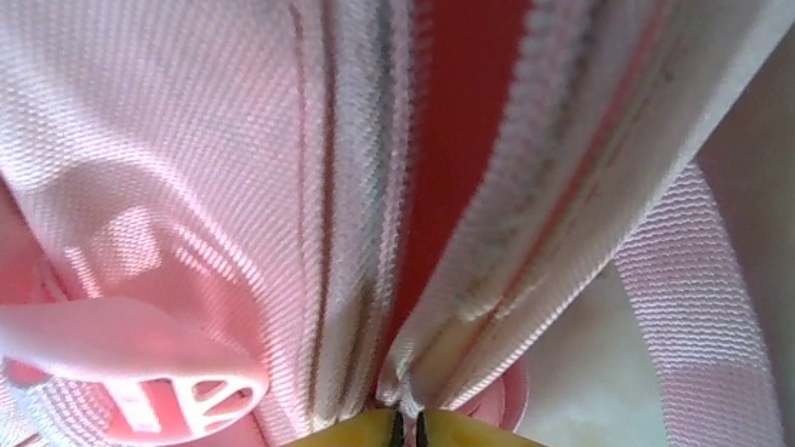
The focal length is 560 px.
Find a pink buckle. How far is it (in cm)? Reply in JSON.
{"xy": [176, 386], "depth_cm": 8.7}
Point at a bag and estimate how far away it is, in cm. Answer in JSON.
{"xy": [303, 140], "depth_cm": 7.1}
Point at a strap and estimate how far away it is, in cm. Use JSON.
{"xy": [675, 264], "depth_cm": 9.9}
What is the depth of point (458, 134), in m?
0.07
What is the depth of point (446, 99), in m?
0.07
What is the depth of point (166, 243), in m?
0.08
